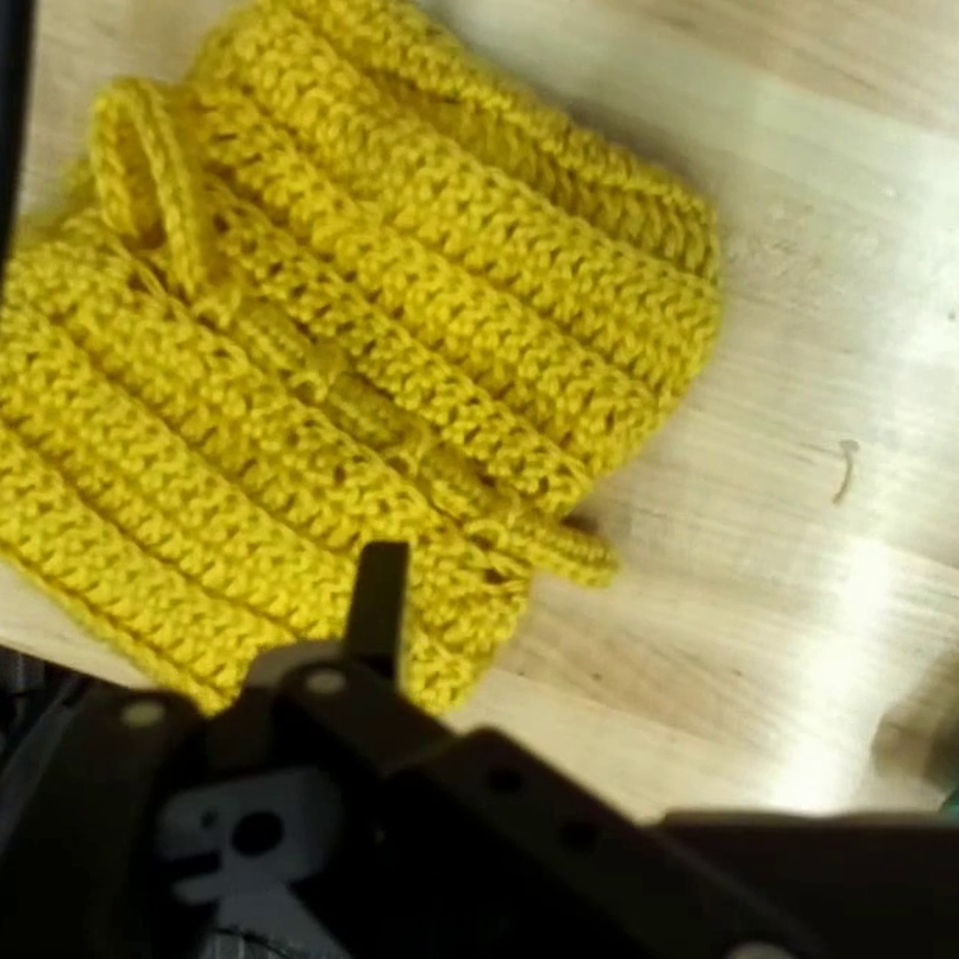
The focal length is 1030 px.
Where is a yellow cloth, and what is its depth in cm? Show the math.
Position in the image: (362, 294)
Edge pixels: (134, 660), (522, 89)
Size in pixels = √((522 − 134)² + (660 − 89)²) = 690 px
True size ≈ 17.8 cm
Depth = focal length × true size / size in pixels = 1030 × 17.8 / 690 = 26.6 cm
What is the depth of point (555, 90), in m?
0.257
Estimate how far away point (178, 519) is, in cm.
25.4
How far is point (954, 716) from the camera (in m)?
0.312
